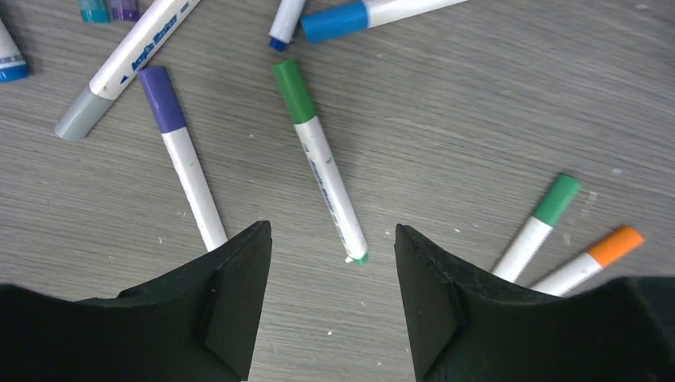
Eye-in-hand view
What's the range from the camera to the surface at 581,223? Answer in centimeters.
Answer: 22 cm.
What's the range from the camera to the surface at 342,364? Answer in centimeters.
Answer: 25 cm.
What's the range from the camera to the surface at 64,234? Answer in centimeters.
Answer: 20 cm.
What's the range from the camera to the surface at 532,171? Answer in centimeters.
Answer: 21 cm.
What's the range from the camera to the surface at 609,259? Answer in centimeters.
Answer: 22 cm.
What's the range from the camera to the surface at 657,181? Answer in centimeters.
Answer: 21 cm.
